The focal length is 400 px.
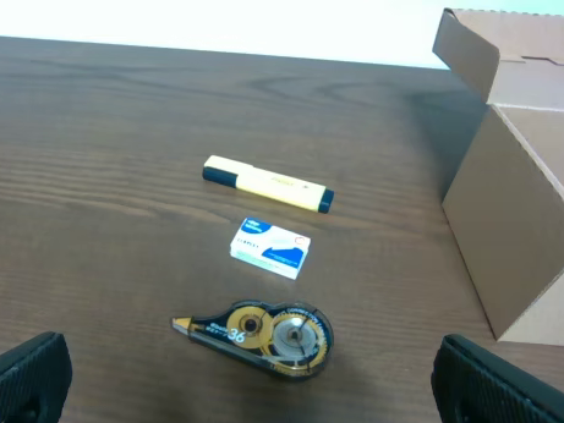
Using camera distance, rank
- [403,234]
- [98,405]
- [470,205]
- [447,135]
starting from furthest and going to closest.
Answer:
[447,135] > [403,234] > [470,205] > [98,405]

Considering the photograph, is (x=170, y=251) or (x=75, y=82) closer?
(x=170, y=251)

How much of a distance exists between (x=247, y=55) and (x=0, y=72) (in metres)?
0.329

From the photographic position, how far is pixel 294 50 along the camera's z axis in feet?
1.907

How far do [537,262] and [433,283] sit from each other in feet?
0.252

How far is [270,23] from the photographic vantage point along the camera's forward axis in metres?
0.557

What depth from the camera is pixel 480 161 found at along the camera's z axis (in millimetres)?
301

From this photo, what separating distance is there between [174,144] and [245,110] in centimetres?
10.4

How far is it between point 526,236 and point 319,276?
130 millimetres

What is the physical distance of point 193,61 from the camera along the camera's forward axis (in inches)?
21.55

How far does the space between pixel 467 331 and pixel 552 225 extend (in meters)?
0.089

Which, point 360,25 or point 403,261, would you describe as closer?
point 403,261

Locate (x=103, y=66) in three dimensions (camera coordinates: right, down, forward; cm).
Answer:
(-24.0, -19.5, 51.5)

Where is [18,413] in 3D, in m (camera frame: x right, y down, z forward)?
(-0.054, 0.041, 0.075)

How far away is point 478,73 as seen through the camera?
1.008ft

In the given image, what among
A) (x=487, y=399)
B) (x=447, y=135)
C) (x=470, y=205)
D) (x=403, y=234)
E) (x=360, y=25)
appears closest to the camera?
(x=487, y=399)

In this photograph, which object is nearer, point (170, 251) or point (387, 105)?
point (170, 251)

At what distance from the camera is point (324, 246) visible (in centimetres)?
31.5

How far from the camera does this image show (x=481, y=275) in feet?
0.946

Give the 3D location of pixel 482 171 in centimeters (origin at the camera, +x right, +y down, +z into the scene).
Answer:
(14.4, -2.9, 29.8)

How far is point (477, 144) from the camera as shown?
307 mm

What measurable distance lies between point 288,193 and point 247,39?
0.333 meters

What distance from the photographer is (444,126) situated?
1.550 feet
